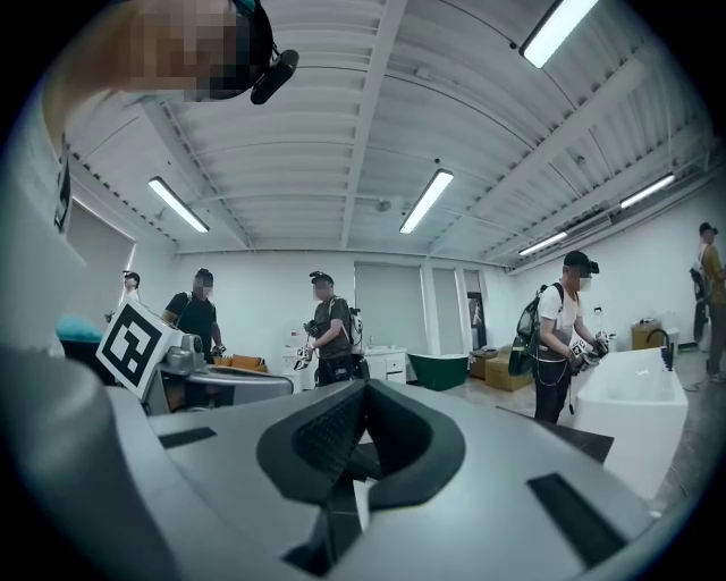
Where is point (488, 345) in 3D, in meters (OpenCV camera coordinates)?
(3.148, 1.310, 3.798)

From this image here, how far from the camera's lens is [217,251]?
290.1 cm

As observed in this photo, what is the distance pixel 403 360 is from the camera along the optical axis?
2.716 meters

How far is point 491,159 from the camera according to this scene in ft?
4.715

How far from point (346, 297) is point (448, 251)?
2607mm

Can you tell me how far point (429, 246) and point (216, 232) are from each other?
14.406 ft

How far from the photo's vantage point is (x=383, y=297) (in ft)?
11.686

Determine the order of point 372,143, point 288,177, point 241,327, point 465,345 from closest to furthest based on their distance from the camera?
point 372,143
point 288,177
point 241,327
point 465,345

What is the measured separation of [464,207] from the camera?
2357mm

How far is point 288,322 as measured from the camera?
2934mm

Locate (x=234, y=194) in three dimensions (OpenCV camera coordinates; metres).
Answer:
(-1.795, -1.364, 1.809)

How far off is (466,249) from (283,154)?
4.035m

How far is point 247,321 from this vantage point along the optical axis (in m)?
2.784

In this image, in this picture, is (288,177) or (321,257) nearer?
(288,177)

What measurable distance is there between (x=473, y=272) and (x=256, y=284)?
17.018 feet

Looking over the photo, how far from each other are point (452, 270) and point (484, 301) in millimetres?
1229

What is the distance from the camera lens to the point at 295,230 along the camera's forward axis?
290.6 centimetres

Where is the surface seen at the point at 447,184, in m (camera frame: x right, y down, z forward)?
(0.859, -1.166, 1.536)

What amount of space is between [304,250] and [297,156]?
1963 millimetres

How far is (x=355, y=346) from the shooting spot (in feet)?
5.381

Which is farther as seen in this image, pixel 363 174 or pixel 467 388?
pixel 467 388

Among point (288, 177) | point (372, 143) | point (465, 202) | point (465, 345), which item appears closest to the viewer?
point (372, 143)
